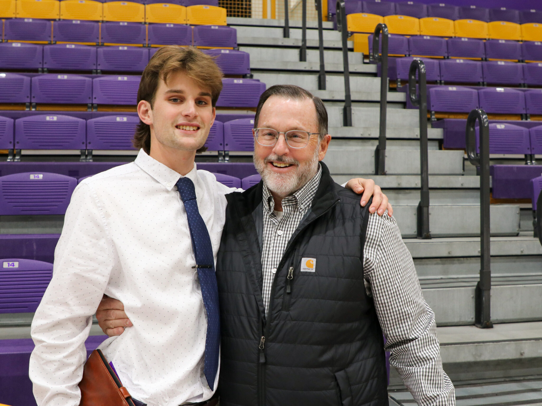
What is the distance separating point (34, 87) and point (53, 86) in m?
0.17

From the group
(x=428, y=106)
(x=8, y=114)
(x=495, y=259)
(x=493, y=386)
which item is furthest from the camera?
(x=428, y=106)

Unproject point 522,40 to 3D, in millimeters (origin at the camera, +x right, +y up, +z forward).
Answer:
(4207, 2722, 7840)

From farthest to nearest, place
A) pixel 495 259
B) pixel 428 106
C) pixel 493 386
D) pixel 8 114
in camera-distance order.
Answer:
pixel 428 106
pixel 8 114
pixel 495 259
pixel 493 386

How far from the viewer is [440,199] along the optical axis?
3.54 metres

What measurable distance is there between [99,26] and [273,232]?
5.63 meters

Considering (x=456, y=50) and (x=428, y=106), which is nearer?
(x=428, y=106)

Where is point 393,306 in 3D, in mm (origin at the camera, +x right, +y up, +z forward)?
(314, -266, 1197)

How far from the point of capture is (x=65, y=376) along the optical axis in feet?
3.53

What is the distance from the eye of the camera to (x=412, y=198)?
348cm

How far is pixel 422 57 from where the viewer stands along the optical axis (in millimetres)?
6203

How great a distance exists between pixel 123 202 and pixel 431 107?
4202 mm

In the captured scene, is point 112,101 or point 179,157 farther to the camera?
point 112,101

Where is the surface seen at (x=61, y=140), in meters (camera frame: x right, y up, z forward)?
(-1.69, 0.50, 3.77)

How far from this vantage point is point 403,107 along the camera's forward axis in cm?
496

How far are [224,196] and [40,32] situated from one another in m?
5.45

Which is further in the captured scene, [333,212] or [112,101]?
[112,101]

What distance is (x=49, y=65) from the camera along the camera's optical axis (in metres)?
5.14

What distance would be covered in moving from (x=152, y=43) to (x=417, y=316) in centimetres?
560

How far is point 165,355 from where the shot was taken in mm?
1092

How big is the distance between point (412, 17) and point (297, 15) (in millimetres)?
2441

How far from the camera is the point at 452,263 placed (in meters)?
2.93

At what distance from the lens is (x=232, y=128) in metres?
3.93
